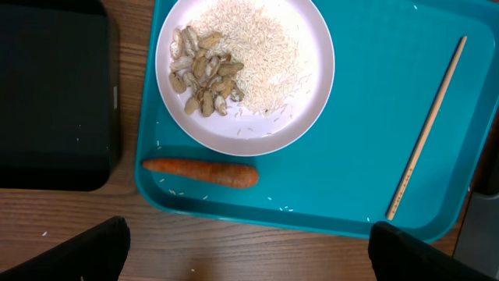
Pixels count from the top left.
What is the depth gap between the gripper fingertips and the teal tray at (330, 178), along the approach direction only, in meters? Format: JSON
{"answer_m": 0.195}

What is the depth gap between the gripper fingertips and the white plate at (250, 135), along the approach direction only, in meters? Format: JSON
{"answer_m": 0.195}

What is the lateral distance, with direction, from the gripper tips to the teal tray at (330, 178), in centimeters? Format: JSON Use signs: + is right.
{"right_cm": 10.0}

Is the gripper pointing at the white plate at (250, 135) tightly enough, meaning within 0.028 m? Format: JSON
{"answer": false}

